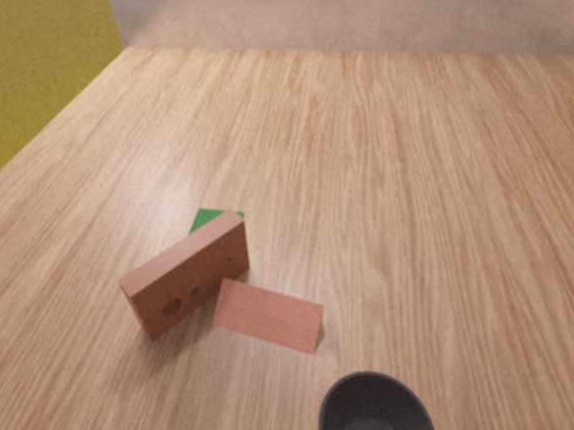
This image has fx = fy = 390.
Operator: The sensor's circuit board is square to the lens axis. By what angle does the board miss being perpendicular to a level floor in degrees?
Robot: 46
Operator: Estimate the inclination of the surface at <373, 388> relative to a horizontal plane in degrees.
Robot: 64
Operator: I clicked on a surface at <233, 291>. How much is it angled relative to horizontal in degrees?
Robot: 36
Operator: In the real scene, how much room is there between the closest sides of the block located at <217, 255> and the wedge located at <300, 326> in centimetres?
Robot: 0.7
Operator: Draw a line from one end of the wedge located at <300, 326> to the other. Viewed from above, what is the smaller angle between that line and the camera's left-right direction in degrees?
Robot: 17
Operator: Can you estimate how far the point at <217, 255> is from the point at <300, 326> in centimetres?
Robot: 11.4
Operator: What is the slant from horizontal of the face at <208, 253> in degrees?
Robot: 90
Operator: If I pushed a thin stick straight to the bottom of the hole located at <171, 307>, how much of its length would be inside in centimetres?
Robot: 0.7
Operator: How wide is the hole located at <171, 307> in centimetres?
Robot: 2.4
